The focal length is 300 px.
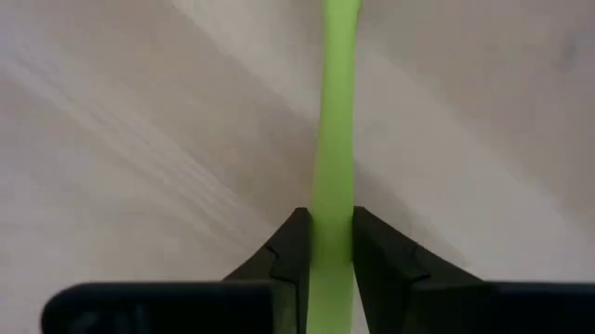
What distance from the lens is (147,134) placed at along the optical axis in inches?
4.97

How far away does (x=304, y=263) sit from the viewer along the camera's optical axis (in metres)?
0.069

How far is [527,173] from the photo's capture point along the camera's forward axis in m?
0.128

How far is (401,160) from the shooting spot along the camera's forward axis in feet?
0.419

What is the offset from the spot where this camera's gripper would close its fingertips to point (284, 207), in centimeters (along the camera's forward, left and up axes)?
(2.0, 1.6, 0.3)

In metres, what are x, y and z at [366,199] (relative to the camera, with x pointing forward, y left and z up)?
(0.129, -0.029, -0.013)

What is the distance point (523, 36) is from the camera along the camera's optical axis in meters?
0.124

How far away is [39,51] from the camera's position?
0.404 feet

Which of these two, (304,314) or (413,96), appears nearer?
(304,314)

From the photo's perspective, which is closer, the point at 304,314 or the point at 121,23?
the point at 304,314

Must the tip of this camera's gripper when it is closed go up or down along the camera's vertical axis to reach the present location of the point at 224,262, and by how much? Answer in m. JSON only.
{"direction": "down", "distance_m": 0.021}

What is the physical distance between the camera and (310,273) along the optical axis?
0.091m

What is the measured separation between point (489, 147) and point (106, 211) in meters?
0.166

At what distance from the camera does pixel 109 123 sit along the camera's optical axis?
12.6 centimetres

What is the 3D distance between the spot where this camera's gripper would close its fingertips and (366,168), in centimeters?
3.2

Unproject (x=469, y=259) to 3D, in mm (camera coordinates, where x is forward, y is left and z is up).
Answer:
(131, -75, -39)

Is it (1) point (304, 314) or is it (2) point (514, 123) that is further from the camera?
(2) point (514, 123)

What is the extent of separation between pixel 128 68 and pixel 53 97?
34 mm

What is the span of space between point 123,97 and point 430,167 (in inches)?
5.22

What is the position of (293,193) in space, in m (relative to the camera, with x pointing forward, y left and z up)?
(0.129, 0.002, -0.010)

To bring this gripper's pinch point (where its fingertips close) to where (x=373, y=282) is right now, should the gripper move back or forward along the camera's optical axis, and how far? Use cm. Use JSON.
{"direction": "back", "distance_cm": 3.2}

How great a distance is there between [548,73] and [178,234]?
170mm

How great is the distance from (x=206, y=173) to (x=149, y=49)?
0.056 metres

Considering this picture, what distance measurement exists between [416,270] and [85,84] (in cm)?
14.1

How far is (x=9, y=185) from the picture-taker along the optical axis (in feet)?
0.418
